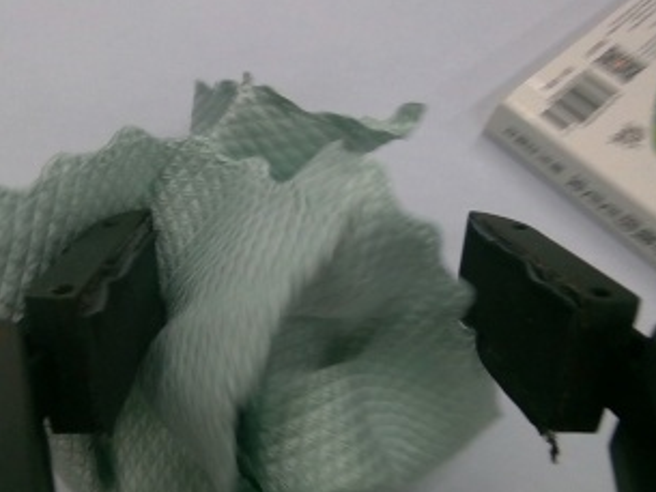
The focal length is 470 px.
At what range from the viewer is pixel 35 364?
6.4 cm

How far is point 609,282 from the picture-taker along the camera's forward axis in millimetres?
80

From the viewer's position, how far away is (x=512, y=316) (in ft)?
0.293

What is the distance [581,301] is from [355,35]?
161mm

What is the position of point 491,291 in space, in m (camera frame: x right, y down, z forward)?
(0.032, 0.009, 0.096)

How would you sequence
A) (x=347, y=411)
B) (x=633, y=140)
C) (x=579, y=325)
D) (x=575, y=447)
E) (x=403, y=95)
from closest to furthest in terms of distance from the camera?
(x=579, y=325) → (x=347, y=411) → (x=575, y=447) → (x=633, y=140) → (x=403, y=95)

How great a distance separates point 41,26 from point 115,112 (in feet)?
0.199

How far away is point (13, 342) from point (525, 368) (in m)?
0.084

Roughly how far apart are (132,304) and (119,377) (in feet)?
0.043

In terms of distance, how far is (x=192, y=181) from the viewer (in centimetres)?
10.1

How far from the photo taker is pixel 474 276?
10.1cm

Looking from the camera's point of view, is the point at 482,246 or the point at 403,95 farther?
the point at 403,95

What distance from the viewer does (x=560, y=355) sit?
78 mm

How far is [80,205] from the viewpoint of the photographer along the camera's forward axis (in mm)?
88

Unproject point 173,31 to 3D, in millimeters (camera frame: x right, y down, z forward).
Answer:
(-66, -92, 194)

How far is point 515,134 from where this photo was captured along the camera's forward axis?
0.579 ft

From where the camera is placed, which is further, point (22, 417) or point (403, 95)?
point (403, 95)

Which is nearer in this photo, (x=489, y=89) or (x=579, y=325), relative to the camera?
(x=579, y=325)

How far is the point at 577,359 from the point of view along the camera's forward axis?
76 mm

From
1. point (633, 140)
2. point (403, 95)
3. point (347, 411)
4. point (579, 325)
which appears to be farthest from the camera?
point (403, 95)

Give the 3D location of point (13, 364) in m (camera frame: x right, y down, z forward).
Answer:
(-0.043, 0.016, 0.060)

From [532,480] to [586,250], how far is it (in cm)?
7.8

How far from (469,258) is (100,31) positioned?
18.1 centimetres
